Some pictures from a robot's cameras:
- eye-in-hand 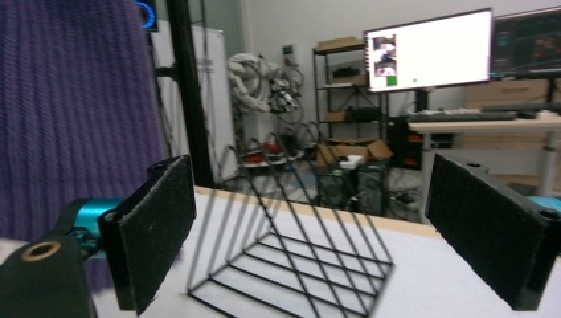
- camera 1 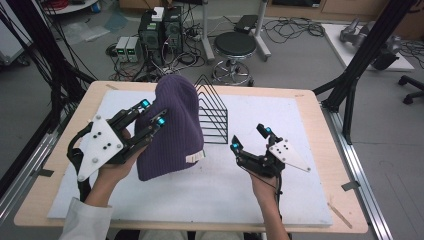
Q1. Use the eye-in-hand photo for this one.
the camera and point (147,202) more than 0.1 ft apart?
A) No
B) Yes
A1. B)

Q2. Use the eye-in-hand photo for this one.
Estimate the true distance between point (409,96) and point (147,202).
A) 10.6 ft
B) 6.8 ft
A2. A)

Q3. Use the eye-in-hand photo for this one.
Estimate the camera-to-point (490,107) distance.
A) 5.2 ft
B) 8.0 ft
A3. A)

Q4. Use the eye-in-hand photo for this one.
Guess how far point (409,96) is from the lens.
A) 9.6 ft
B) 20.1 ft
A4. A)

